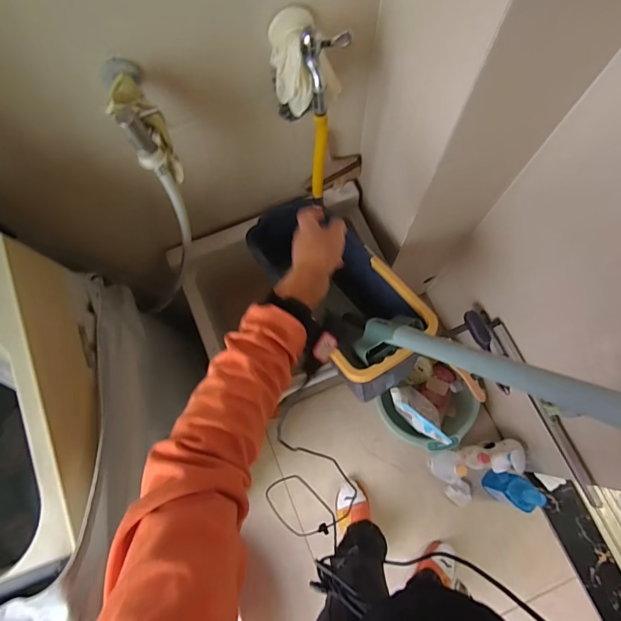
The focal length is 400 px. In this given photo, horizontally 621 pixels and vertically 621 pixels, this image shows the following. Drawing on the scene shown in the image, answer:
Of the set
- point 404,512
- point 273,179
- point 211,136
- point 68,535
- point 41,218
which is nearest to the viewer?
point 68,535

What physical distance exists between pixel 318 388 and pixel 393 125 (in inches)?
32.47

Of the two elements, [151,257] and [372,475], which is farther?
[372,475]

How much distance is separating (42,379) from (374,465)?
39.27 inches

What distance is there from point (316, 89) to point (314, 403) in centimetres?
93.4

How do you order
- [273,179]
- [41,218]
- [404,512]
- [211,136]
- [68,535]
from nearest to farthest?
[68,535] < [41,218] < [211,136] < [273,179] < [404,512]

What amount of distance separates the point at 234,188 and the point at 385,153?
0.357m

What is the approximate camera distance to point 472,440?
130.4cm

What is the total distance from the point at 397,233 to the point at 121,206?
0.580 metres

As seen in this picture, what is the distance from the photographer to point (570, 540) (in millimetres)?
1177

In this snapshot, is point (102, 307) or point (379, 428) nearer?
point (102, 307)

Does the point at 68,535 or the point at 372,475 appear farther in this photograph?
the point at 372,475

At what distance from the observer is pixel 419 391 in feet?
4.172

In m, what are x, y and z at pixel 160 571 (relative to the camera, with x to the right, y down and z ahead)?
(-0.086, 0.149, 0.229)

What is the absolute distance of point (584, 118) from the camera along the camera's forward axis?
24.91 inches

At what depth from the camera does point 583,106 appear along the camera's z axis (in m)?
0.626

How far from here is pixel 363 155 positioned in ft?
2.925

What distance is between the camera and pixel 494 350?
104.2cm

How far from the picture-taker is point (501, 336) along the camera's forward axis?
40.17 inches

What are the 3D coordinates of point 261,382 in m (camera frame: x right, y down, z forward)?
(-0.044, 0.064, 0.359)

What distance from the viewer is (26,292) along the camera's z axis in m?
0.529

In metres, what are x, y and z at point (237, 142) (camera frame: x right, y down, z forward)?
(-0.160, -0.368, 0.877)

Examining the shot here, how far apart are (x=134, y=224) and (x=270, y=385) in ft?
2.214
